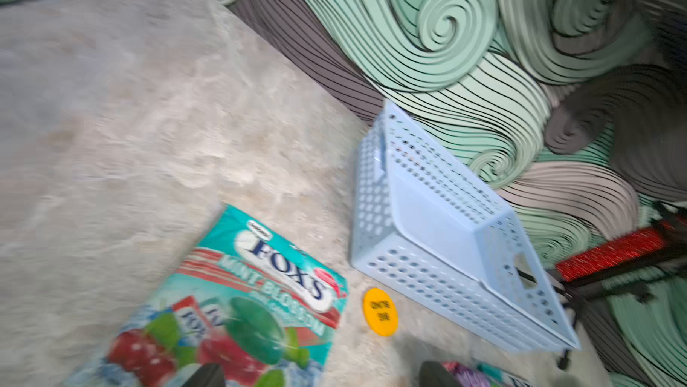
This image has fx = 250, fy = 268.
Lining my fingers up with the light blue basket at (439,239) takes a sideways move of 20.7 cm to the right.
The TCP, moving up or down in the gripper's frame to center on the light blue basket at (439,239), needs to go 12.5 cm down.
